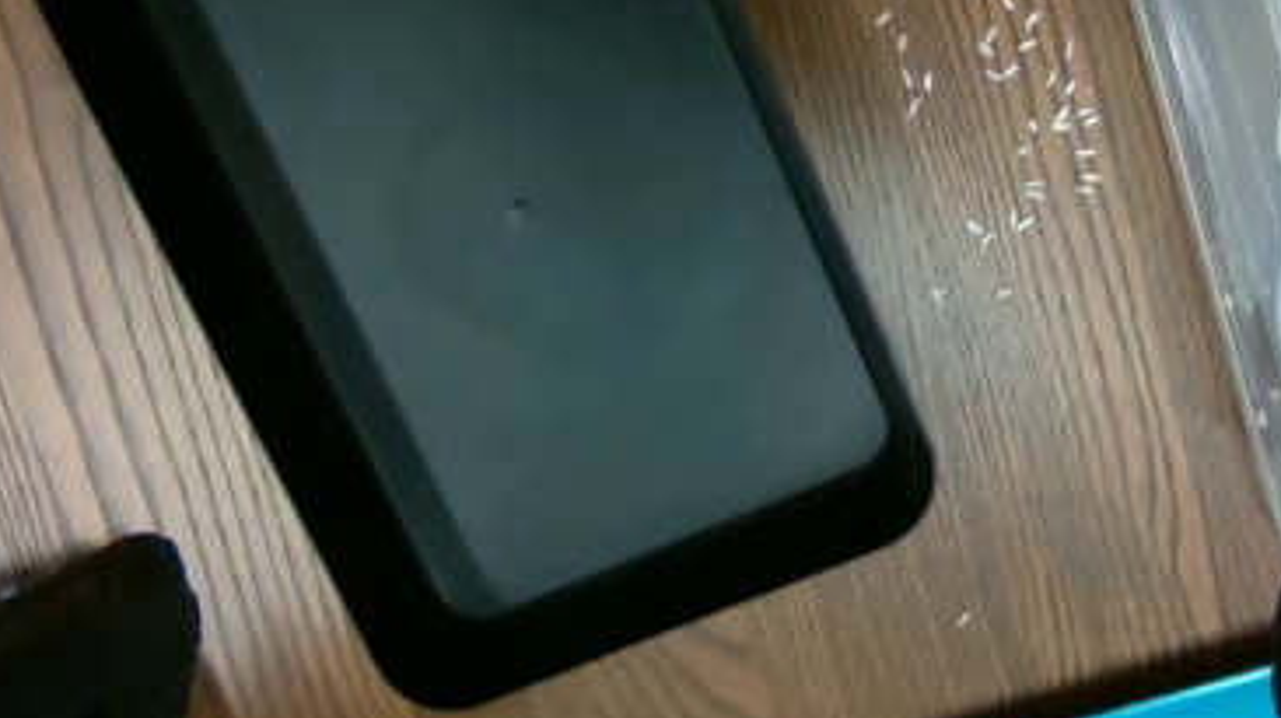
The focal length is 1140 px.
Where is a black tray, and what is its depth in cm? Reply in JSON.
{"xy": [393, 8], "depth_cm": 36.2}
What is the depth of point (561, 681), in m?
0.40
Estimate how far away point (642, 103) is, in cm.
36.6
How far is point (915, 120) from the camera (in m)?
0.37
